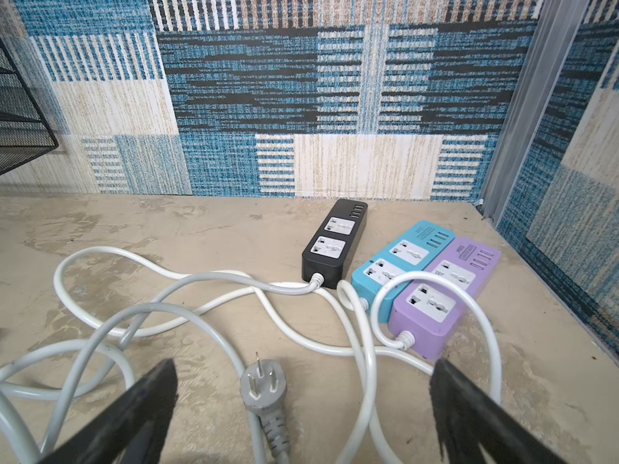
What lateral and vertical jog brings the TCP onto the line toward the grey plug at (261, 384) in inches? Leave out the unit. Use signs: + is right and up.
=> [-1.3, -3.7]
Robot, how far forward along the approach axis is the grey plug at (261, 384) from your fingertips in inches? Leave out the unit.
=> 2.4
